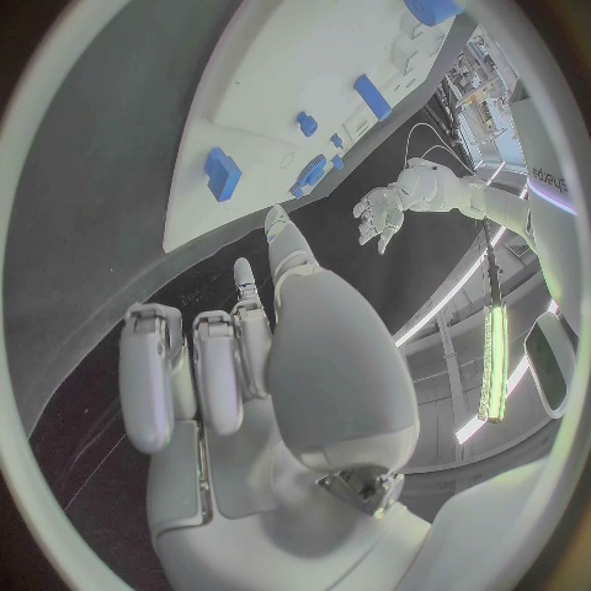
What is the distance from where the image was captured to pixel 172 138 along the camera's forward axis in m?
0.062

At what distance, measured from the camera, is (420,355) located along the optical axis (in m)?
2.342

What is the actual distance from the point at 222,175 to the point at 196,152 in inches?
0.82

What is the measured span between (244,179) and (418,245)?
1.296 meters

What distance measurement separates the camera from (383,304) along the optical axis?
1161mm

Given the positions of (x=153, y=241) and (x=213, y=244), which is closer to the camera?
(x=153, y=241)

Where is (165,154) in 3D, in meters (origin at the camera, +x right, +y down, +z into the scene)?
(-0.072, -0.065, 0.066)

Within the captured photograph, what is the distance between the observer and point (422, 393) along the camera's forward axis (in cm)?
205.6

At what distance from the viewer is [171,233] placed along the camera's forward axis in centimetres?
12.1

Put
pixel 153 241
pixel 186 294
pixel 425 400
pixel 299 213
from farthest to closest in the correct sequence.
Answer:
1. pixel 425 400
2. pixel 299 213
3. pixel 186 294
4. pixel 153 241

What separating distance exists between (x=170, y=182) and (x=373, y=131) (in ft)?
1.557

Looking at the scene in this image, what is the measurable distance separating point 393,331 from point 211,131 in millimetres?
1514

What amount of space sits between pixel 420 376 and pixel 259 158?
330.2 cm

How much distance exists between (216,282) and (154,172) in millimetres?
706

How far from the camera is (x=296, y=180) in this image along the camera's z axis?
26.9 centimetres

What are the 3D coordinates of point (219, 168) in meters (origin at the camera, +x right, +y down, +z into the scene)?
(-0.044, -0.063, 0.086)

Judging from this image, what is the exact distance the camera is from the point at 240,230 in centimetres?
28.9

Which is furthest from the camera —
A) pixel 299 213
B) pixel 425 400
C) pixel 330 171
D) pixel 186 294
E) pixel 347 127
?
pixel 425 400

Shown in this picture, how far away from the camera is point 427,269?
1035mm

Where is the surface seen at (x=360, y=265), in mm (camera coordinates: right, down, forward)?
(471, -159, 1055)

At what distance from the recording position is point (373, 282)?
109.8cm

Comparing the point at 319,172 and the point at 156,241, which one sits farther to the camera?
the point at 319,172

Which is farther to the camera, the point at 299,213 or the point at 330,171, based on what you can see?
the point at 299,213
